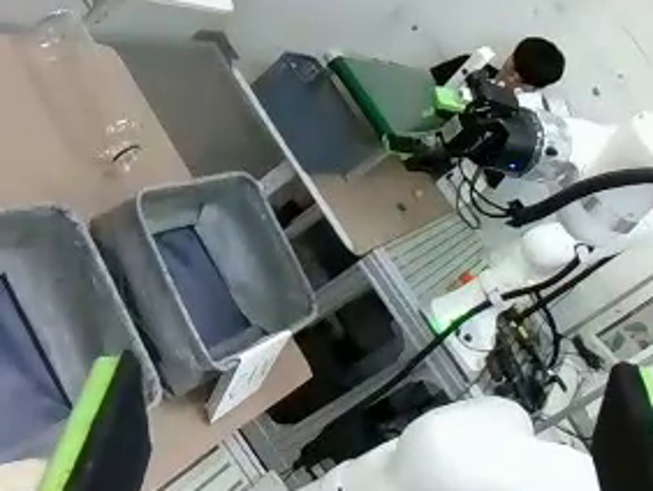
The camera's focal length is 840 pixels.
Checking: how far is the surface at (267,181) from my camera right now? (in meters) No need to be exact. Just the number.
2.2
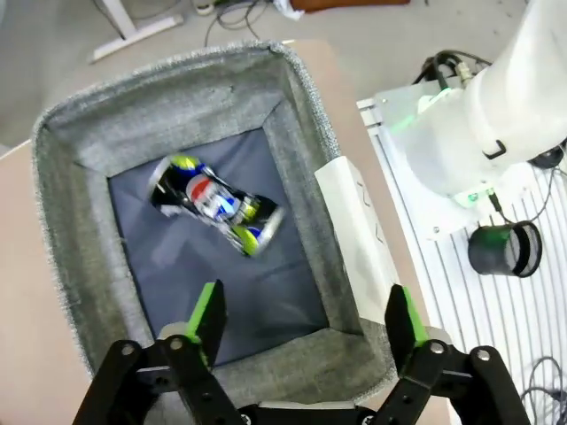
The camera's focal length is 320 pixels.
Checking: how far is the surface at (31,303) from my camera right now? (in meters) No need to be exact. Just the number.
0.3
